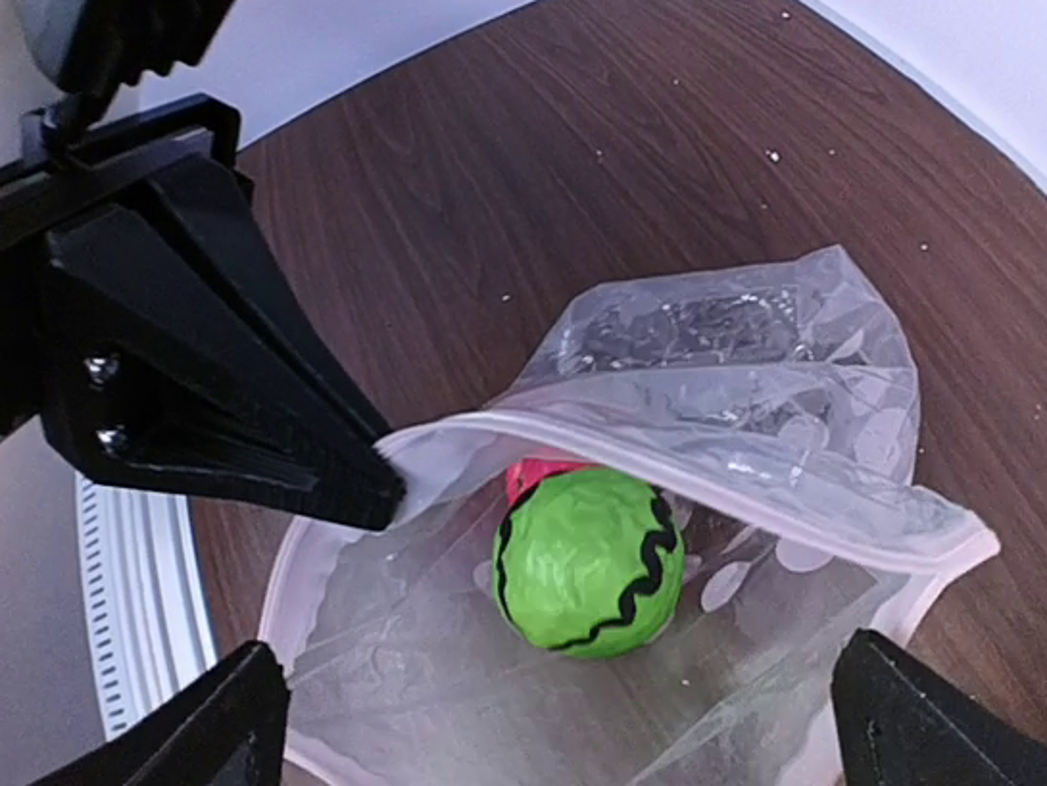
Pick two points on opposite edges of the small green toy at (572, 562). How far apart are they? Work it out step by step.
Real size ≈ 7.5 cm
Edges: (494, 562), (682, 562)
Apparent size = 682 − 494 = 188 px
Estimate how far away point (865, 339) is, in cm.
35.7
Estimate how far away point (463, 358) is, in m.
0.442
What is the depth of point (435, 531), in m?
0.370
